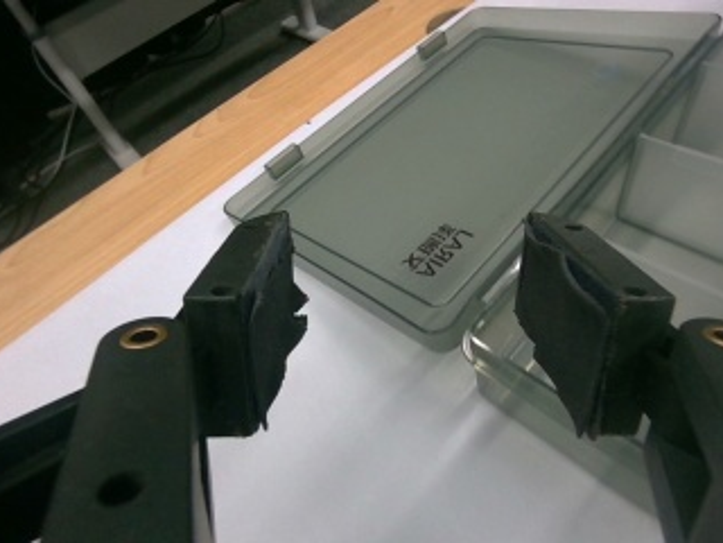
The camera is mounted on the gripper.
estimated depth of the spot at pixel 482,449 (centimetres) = 15.5
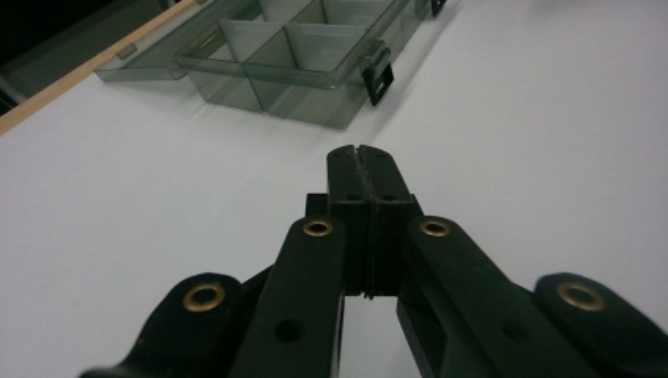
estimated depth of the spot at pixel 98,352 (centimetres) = 15.0
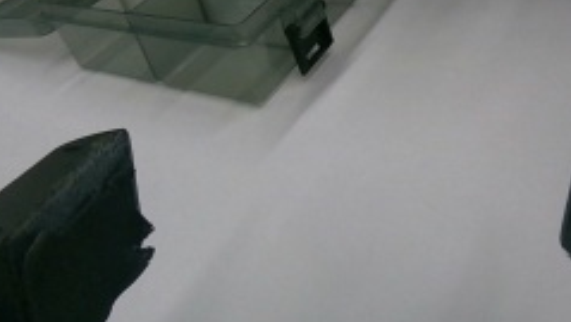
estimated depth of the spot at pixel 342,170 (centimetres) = 20.0
